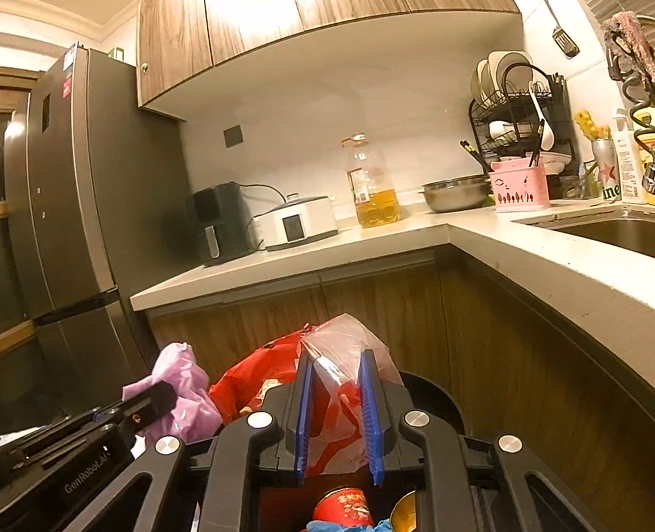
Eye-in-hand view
Measured from the camera, the point at (287, 393) is 3.6 inches away.
The z-distance from the camera to the pink bag at (185, 395) is 6.4 inches.
The additional distance from the camera to the red can at (343, 506), beyond the bin at (437, 399), is 2.7 inches.
The segment joining the pink bag at (185, 395) and the red can at (343, 506) has a length of 11.2 inches.
The grey fridge at (76, 241) is at a depth of 28.3 inches.
